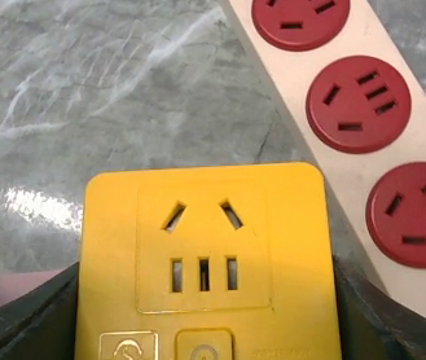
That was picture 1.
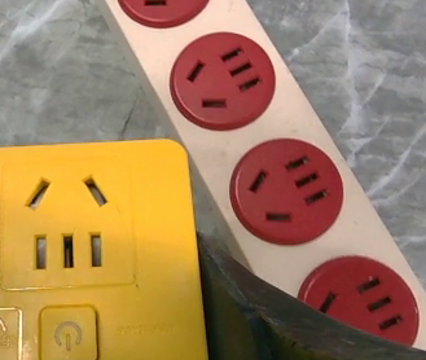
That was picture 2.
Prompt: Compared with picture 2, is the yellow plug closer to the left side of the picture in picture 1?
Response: no

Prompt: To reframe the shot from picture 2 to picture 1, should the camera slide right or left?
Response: left

